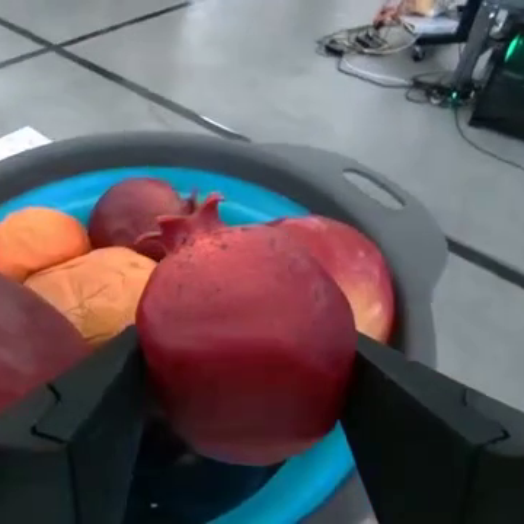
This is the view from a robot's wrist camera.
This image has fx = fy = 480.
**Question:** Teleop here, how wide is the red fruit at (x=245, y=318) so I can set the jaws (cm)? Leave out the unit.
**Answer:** 4.2

